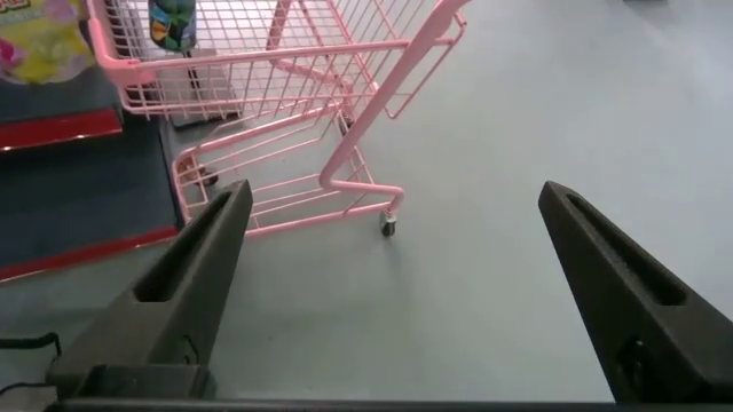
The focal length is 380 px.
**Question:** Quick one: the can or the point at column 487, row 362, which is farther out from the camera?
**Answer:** point at column 487, row 362

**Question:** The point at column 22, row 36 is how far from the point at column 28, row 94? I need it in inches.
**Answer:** 3.7

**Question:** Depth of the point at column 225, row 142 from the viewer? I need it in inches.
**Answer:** 43.8

